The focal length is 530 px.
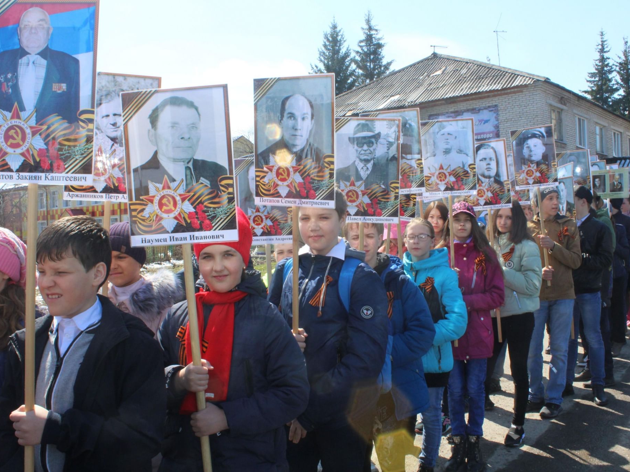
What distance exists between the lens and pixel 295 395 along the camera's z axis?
2.27 meters

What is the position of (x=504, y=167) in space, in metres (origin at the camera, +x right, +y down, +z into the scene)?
(2.10, -0.76, 5.88)

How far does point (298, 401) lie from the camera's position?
2.27 m

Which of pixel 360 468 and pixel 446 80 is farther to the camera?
pixel 446 80

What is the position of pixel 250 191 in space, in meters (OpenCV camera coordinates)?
(-0.63, -0.44, 5.18)

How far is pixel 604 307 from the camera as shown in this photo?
642cm

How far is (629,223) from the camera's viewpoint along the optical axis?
26.3ft

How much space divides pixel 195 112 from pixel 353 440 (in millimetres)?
1880

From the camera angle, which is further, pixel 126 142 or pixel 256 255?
pixel 256 255

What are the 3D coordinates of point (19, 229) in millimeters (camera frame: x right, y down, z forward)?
(-16161, -360, 28968)

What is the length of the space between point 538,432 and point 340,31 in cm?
4916

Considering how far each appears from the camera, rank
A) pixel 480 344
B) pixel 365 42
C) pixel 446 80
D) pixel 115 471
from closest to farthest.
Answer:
pixel 115 471 < pixel 480 344 < pixel 446 80 < pixel 365 42

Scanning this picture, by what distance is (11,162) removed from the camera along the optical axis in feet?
7.26

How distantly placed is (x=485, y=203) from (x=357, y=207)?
2.22 metres

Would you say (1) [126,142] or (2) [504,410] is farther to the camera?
(2) [504,410]

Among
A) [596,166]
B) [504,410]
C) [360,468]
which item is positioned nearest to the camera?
[360,468]

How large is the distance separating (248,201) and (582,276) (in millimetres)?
3713

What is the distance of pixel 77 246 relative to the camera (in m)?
2.11

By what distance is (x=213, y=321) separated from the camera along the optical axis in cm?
235

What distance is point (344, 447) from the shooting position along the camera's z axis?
285cm

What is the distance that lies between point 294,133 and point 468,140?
2792 mm

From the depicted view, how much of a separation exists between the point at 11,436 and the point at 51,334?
1.33 feet

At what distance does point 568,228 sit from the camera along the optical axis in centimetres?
563
